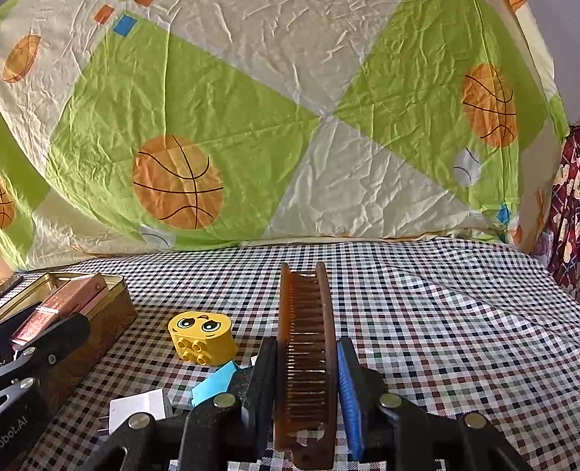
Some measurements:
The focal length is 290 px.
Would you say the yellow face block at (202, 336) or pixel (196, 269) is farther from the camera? Pixel (196, 269) sits farther back.
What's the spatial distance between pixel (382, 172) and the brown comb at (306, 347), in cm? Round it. Around 37 centimeters.
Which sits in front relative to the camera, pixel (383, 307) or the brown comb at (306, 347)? That would be the brown comb at (306, 347).
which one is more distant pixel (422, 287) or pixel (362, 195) Pixel (362, 195) is the more distant one.
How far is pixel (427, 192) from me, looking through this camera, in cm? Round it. Estimated at 43 centimeters.
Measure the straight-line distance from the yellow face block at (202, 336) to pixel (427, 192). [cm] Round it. Straight line: 40 centimeters.
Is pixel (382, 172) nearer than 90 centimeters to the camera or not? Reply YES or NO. YES
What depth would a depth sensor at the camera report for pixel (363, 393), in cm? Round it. Around 7 centimeters.
